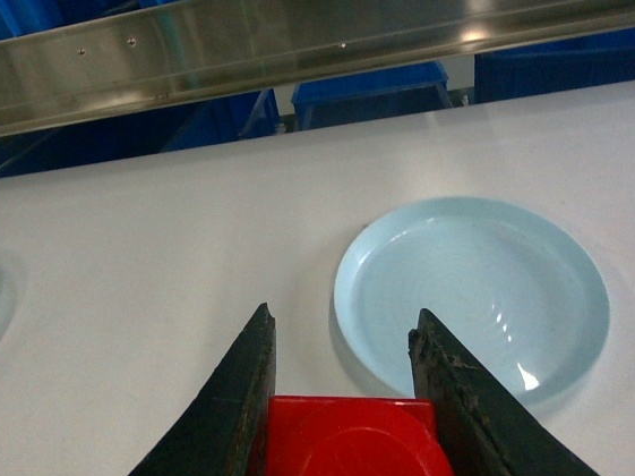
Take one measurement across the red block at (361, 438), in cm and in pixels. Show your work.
True size: about 2.8 cm
Endpoints: (267, 438), (437, 438)
Apparent size = 437 - 267 = 170 px
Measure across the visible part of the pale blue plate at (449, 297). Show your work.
True size: about 18.2 cm
Endpoints: (334, 287), (609, 311)
Apparent size = sqrt((609 - 334)^2 + (311 - 287)^2) = 276 px
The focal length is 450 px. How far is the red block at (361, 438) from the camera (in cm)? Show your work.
Depth = focal length * true size / apparent size = 450 * 2.8 / 170 = 7.4 cm
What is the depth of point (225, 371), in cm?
7.5
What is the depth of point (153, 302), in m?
0.403
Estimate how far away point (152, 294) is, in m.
0.410
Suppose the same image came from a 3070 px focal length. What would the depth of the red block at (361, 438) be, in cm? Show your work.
Depth = focal length * true size / apparent size = 3070 * 2.8 / 170 = 50.6 cm
